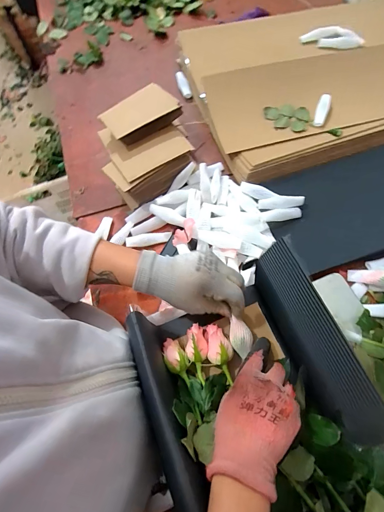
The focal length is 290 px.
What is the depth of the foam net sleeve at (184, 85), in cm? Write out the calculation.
Opposite edges: (178, 71), (188, 100)
Actual size ≈ 7.9 cm
Apparent size = √((188 − 178)² + (100 − 71)²) = 31 px
Distance from the camera = focal length × actual size ÷ apparent size = 290 × 7.9 ÷ 31 = 73.9 cm
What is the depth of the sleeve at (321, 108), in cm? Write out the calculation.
Opposite edges: (328, 94), (316, 127)
Actual size ≈ 7.6 cm
Apparent size = √((328 − 316)² + (127 − 94)²) = 35 px
Distance from the camera = focal length × actual size ÷ apparent size = 290 × 7.6 ÷ 35 = 63.0 cm
